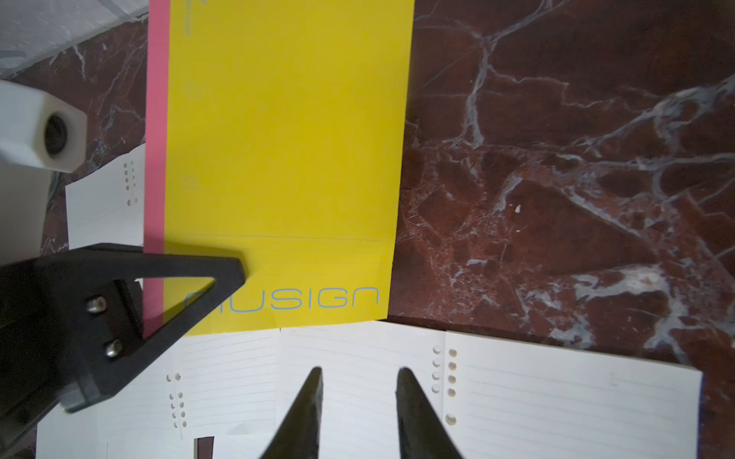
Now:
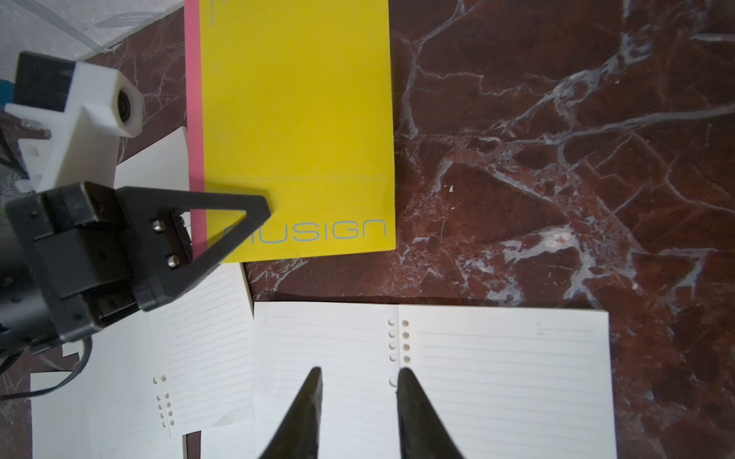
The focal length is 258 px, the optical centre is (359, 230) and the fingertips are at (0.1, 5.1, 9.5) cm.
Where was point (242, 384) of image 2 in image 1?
[262, 393]
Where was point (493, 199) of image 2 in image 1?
[567, 226]
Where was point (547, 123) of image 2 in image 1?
[643, 145]
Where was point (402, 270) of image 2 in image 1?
[452, 293]
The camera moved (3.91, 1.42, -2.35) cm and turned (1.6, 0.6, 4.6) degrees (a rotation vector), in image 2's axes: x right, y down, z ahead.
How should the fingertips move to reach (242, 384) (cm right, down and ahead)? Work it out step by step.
In image 1: (262, 393)
Lens distortion: small
Corrected for the turn = (262, 393) rotated by (-1.6, -0.6, -4.6) degrees = (271, 412)
Shift in x = 271 - 242 = 29 px
Pixels from centre = 271 - 359 = -88 px
Depth = (focal length * move right - pixels from centre * move ahead) / shift = (258 * 3.91 - (-88) * (-2.35)) / 29 = (1008.78 - 206.8) / 29 = 801.98 / 29 = 27.7 cm
Right of the camera: about -12.6 cm
Down from the camera: about 15.4 cm
Offset = (right, down, depth) - fingertips = (-12.6, 15.4, 27.7) - (0.1, 5.1, 9.5) = (-12.7, 10.3, 18.2) cm
Between the fingers? no
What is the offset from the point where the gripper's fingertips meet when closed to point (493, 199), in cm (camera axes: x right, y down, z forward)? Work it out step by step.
In image 1: (567, 226)
Lens distortion: small
Corrected for the turn = (567, 226) rotated by (-1.6, -0.6, -4.6) degrees = (562, 217)
Shift in x = 562 - 493 = 69 px
Pixels from centre = 562 - 359 = 203 px
Depth = (focal length * move right - pixels from centre * move ahead) / shift = (258 * 3.91 - 203 * (-2.35)) / 69 = (1008.78 - (-477.05)) / 69 = 1485.83 / 69 = 21.5 cm
Right of the camera: about 11.1 cm
Down from the camera: about -2.4 cm
Offset = (right, down, depth) - fingertips = (11.1, -2.4, 21.5) - (0.1, 5.1, 9.5) = (11.0, -7.5, 12.0) cm
Between the fingers? no
